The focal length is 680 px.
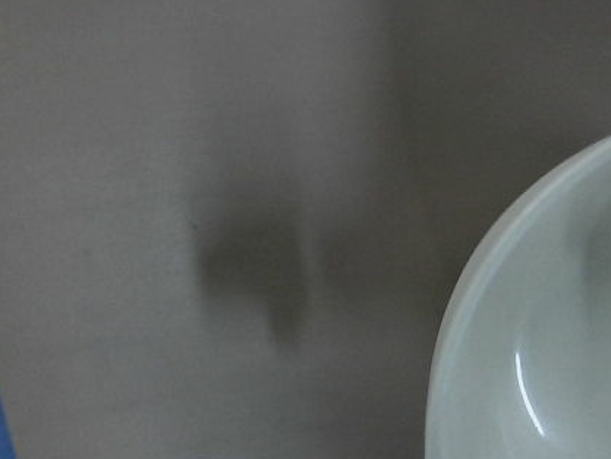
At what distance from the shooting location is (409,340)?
0.213 metres

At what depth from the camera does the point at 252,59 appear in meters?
0.200

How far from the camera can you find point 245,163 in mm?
205

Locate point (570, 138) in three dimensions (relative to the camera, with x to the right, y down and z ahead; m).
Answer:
(0.081, -0.028, 0.202)

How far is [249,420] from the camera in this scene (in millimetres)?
219

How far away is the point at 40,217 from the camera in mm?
209

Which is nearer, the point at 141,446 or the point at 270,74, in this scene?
the point at 270,74

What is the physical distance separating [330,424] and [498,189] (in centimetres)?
9.2

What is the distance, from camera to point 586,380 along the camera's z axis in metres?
0.212

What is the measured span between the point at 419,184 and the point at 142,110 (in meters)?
0.085

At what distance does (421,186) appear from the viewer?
0.205 metres

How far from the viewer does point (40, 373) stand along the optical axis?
217 millimetres

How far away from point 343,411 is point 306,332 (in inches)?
1.14

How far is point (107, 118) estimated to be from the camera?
0.204 meters

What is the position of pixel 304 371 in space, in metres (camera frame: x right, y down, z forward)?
(0.000, 0.045, 0.216)

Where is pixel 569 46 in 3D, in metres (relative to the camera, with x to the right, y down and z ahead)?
(0.079, -0.055, 0.198)

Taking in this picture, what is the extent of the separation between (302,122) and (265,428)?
0.320 ft

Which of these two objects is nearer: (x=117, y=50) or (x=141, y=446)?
(x=117, y=50)

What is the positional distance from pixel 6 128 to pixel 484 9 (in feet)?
0.470
